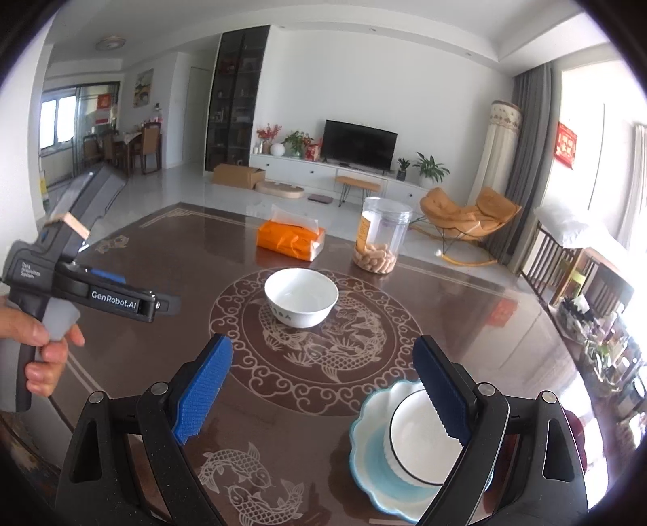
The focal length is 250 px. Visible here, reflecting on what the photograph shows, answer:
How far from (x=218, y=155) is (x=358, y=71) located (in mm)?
2222

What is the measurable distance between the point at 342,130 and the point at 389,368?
2.929 m

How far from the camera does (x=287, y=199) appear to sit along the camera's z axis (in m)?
2.665

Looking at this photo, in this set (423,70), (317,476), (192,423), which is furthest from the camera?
(423,70)

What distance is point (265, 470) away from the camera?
19.0 cm

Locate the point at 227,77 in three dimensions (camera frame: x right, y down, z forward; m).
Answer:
(-1.268, -2.629, 2.527)

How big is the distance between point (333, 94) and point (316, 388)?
317.6 centimetres

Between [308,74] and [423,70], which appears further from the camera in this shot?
[308,74]

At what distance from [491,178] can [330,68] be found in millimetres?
2296

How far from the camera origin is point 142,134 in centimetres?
293.6

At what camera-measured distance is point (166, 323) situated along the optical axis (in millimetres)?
335

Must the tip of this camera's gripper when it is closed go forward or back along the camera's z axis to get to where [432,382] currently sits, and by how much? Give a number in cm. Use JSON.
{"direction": "back", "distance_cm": 3.9}

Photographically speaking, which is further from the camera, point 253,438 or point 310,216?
point 310,216

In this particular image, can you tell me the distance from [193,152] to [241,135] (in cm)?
165.4

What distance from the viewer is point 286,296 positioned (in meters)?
0.409

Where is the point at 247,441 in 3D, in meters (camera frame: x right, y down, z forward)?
(-0.079, 0.190, 0.216)

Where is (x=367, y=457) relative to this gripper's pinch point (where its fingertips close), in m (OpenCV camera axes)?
(0.048, 0.158, 0.069)

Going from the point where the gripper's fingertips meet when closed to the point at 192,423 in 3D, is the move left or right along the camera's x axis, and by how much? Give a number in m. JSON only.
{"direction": "left", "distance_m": 0.046}

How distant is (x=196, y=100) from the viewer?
341.6cm

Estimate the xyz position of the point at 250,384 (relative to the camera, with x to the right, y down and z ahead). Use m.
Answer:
(-0.087, 0.147, 0.283)

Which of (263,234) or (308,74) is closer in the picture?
(263,234)

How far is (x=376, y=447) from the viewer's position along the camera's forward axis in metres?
0.211

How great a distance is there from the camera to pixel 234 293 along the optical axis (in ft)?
1.414

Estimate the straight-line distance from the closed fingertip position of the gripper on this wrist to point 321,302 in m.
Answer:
0.273

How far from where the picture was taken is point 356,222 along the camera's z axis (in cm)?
234.2

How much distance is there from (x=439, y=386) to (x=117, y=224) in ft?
8.264

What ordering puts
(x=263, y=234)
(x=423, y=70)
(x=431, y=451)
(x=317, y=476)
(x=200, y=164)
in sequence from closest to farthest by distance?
(x=317, y=476) < (x=431, y=451) < (x=263, y=234) < (x=423, y=70) < (x=200, y=164)
